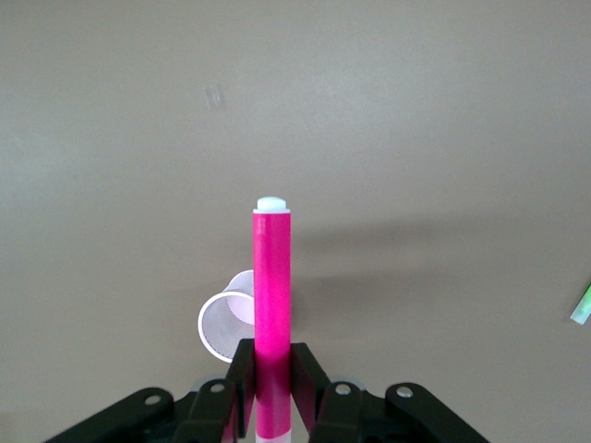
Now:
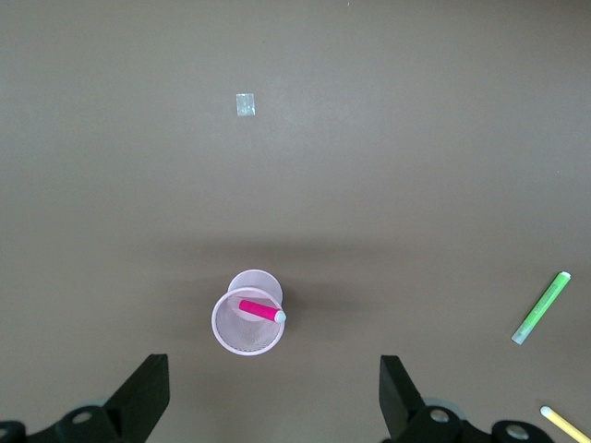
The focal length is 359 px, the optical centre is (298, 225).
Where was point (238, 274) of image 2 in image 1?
[234, 277]
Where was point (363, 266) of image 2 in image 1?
[371, 252]
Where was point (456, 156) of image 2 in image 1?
[463, 108]
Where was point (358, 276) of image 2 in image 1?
[367, 264]
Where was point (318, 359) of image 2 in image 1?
[337, 359]
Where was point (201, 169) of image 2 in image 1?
[183, 172]
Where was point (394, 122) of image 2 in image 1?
[380, 82]
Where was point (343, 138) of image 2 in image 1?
[324, 113]
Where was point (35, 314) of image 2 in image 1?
[60, 335]
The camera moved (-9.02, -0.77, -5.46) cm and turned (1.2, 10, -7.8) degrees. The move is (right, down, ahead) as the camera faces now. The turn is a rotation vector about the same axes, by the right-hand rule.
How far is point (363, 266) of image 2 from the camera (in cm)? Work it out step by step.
In image 1: (371, 252)
Lens distortion: small
With the camera's turn undone = (371, 252) rotated by (-1.2, -10, 7.8) degrees = (303, 264)
Shift in x = 303 - 363 = -60 px
Pixels from centre = 303 - 298 = 5 px
Depth = (focal length * move right - pixels from centre * move ahead) / shift = (359 * (-9.02) - 5 * (-5.46)) / (-60) = (-3238.18 - (-27.3)) / (-60) = -3210.88 / (-60) = 53.5 cm
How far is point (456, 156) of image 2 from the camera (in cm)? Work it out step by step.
In image 1: (463, 108)
Lens distortion: small
With the camera's turn undone = (463, 108) rotated by (-1.2, -10, 7.8) degrees = (404, 141)
Shift in x = 404 - 456 = -52 px
Pixels from centre = 404 - 298 = 106 px
Depth = (focal length * move right - pixels from centre * move ahead) / shift = (359 * (-9.02) - 106 * (-5.46)) / (-52) = (-3238.18 - (-578.76)) / (-52) = -2659.42 / (-52) = 51.1 cm
